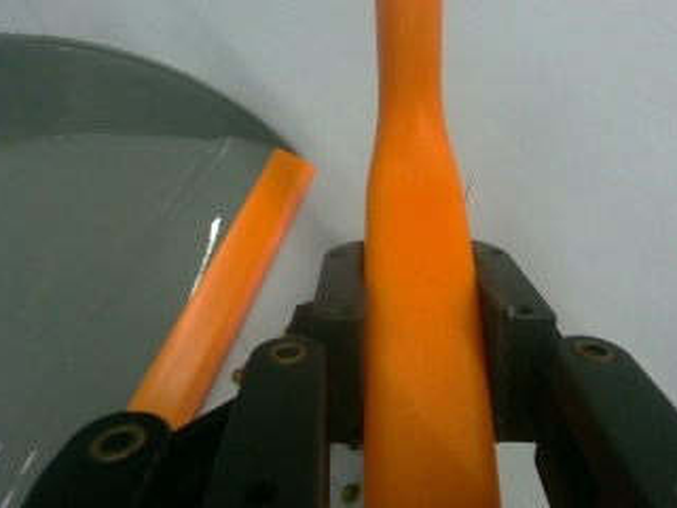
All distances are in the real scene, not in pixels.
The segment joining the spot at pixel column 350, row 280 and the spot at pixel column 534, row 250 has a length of 104 millimetres.
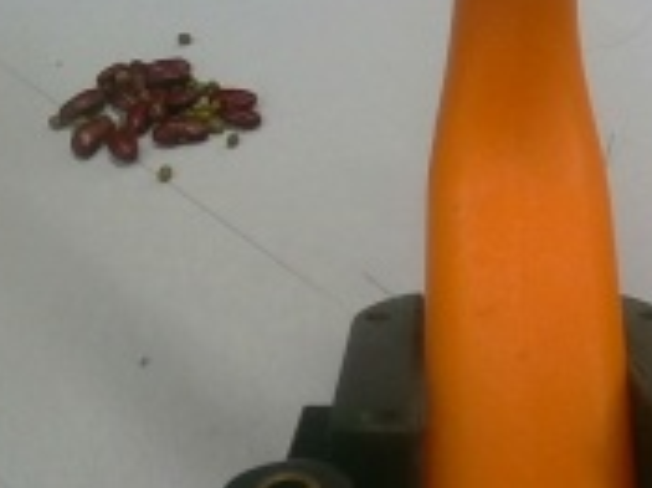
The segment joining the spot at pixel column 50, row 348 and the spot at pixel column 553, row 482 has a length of 180 millimetres.
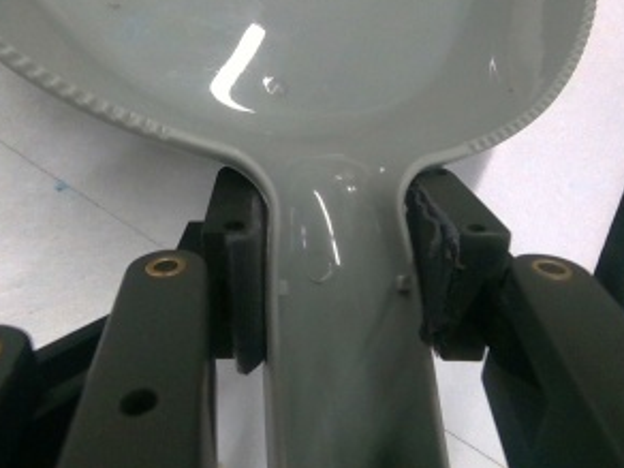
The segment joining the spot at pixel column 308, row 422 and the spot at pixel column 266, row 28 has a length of 97 millimetres.
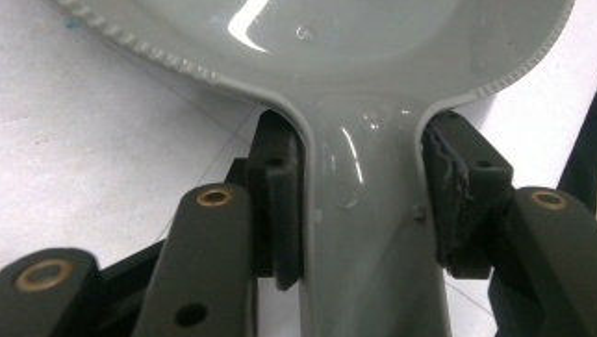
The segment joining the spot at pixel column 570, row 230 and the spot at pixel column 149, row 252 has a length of 74 millimetres.
